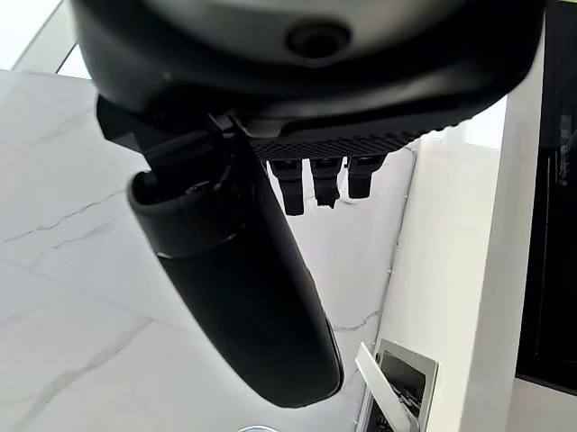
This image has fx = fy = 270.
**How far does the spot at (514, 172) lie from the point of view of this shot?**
32.4 cm or so.

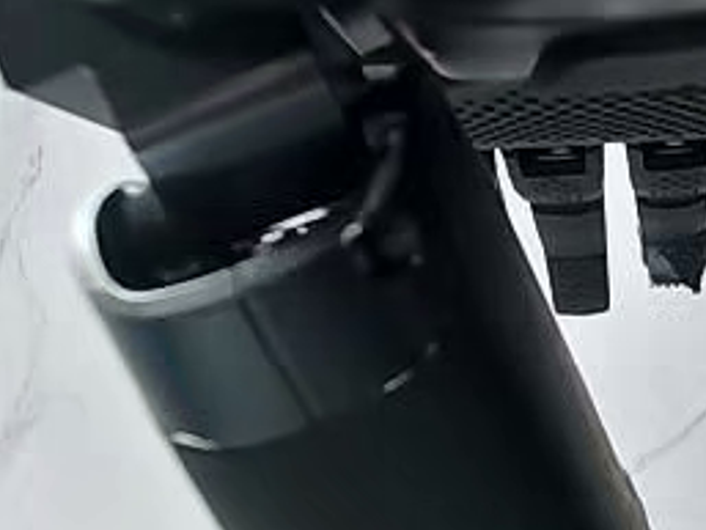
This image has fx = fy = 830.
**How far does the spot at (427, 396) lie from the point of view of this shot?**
6.1 cm or so.

